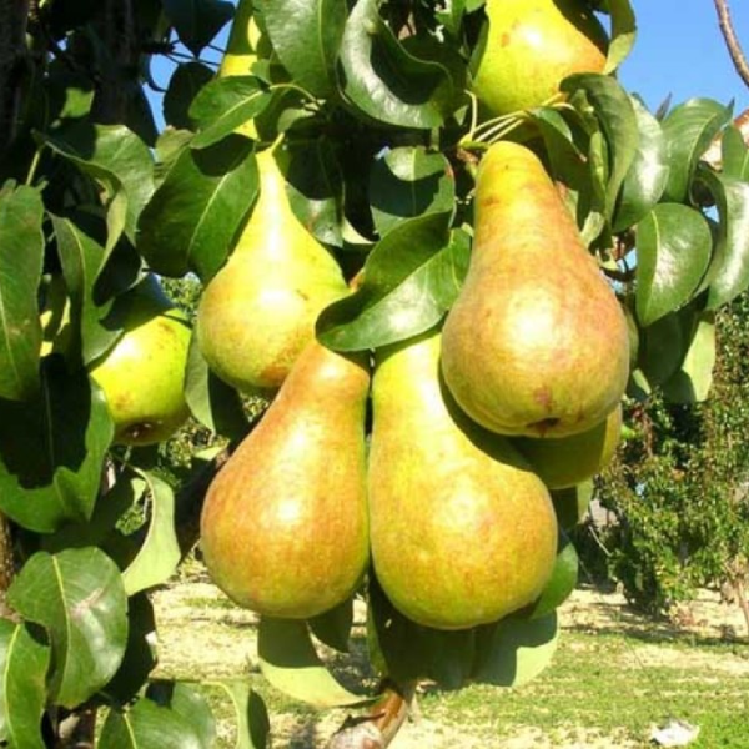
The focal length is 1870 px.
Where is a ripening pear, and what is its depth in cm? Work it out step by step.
Pixel: (451, 501)
Edges: (393, 346), (493, 621)
Apparent size = √((493 - 393)² + (621 - 346)²) = 293 px
Physical size ≈ 11.9 cm
Distance from the camera = focal length · physical size / apparent size = 1870 · 11.9 / 293 = 75.9 cm
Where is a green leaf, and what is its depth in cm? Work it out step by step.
Pixel: (75, 617)
Edges: (61, 552), (91, 694)
Apparent size = √((91 - 61)² + (694 - 552)²) = 145 px
Physical size ≈ 6.7 cm
Distance from the camera = focal length · physical size / apparent size = 1870 · 6.7 / 145 = 86.4 cm
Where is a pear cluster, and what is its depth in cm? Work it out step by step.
Pixel: (431, 431)
Edges: (262, 614), (592, 259)
Apparent size = √((592 - 262)² + (614 - 259)²) = 485 px
Physical size ≈ 19.7 cm
Distance from the camera = focal length · physical size / apparent size = 1870 · 19.7 / 485 = 76.0 cm
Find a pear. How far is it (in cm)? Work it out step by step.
Pixel: (532, 311)
Edges: (507, 141), (549, 436)
Apparent size = √((549 - 507)² + (436 - 141)²) = 298 px
Physical size ≈ 11.9 cm
Distance from the camera = focal length · physical size / apparent size = 1870 · 11.9 / 298 = 74.7 cm
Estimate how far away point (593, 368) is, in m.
0.74
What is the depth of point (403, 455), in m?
0.78
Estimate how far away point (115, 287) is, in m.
0.87
